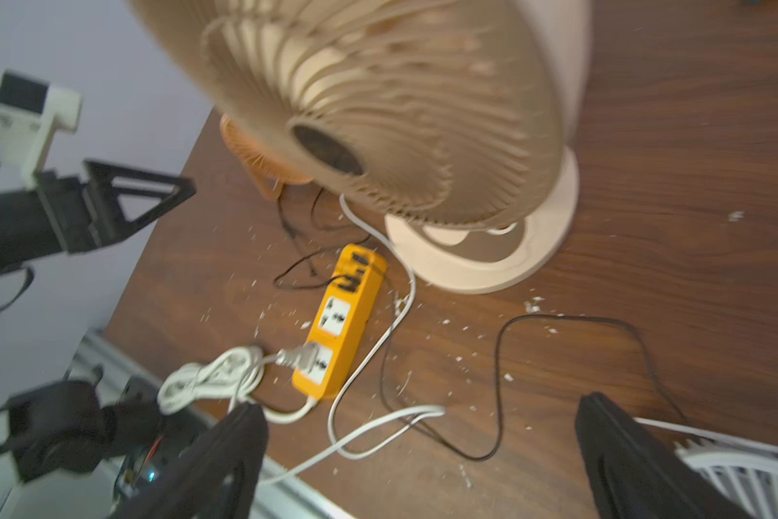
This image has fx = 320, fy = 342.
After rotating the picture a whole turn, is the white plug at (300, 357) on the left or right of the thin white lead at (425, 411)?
left
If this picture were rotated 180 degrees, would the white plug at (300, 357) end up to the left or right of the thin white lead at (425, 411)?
right
